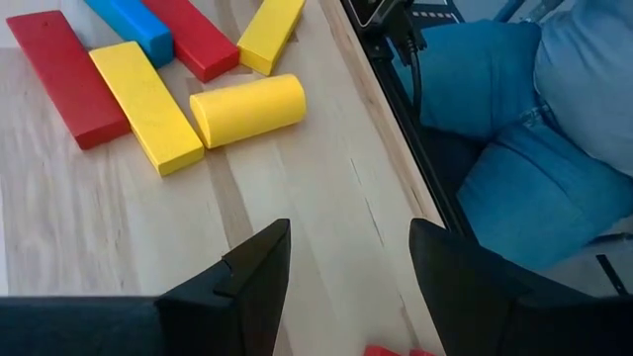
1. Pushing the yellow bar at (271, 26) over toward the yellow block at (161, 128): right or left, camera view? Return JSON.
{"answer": "left"}
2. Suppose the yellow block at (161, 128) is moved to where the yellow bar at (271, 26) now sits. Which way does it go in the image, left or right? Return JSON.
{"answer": "right"}
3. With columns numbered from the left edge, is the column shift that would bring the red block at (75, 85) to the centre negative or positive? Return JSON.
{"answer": "positive"}
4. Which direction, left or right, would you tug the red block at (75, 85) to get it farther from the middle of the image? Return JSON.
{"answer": "left"}
